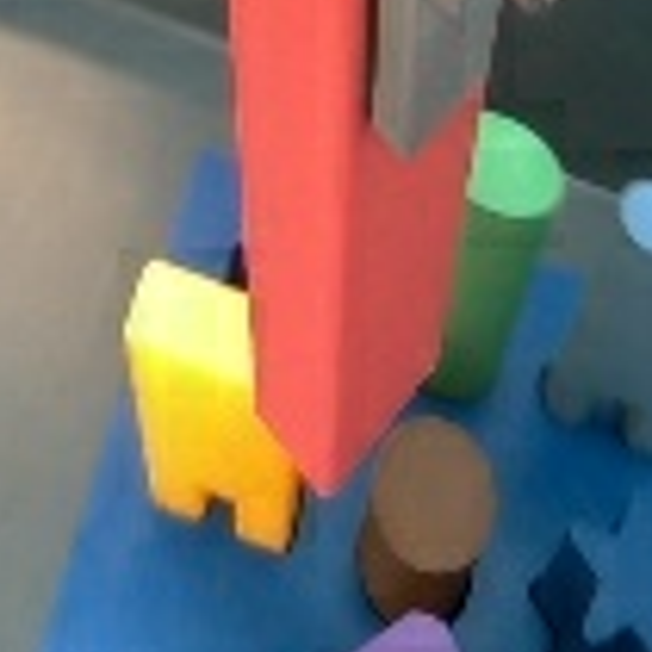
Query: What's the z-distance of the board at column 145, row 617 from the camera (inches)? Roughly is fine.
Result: 14 inches
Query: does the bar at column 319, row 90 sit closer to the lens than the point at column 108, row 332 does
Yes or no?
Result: yes
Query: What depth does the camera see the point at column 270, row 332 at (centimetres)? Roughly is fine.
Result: 19 centimetres
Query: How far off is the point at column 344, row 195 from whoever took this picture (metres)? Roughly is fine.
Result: 0.15 metres
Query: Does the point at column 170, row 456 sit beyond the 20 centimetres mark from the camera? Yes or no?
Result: yes
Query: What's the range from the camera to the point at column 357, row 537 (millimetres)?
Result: 371 millimetres
